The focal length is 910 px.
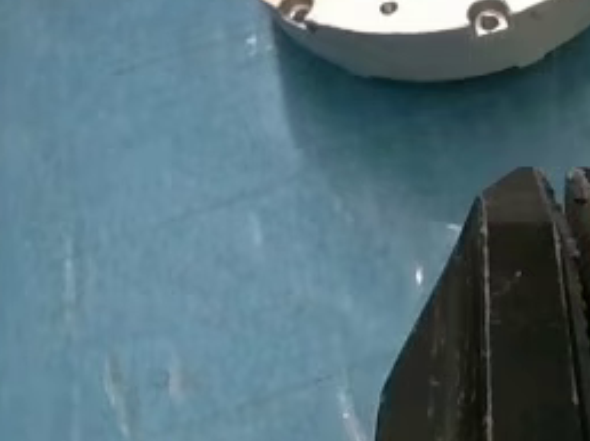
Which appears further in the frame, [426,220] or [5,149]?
[5,149]

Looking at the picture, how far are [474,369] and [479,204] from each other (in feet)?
0.068

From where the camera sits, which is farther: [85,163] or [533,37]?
[85,163]

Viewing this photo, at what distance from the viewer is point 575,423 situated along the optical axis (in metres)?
0.061

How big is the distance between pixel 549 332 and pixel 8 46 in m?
0.205

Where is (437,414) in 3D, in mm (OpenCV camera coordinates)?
(10, 14, 66)

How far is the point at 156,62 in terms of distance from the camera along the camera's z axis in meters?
0.225

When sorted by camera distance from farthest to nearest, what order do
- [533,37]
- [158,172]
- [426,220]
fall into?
1. [158,172]
2. [426,220]
3. [533,37]

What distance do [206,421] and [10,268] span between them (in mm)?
61

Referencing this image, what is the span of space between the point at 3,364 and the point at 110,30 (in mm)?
83

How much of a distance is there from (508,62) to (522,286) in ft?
0.340

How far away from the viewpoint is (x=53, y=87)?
0.232 meters

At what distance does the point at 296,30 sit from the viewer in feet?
0.578

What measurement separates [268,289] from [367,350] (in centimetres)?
2.5

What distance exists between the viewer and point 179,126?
216 millimetres

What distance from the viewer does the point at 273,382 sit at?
0.186m

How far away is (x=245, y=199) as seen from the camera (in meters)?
0.203

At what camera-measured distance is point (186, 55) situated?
0.732ft

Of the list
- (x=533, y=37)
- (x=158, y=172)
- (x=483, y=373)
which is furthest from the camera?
(x=158, y=172)

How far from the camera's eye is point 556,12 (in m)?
0.158

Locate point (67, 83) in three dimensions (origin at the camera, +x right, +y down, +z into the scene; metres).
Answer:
(-0.055, -0.034, 0.232)

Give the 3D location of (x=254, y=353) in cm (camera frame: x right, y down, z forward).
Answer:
(-0.7, 2.6, 18.9)

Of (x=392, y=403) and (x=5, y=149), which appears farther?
(x=5, y=149)
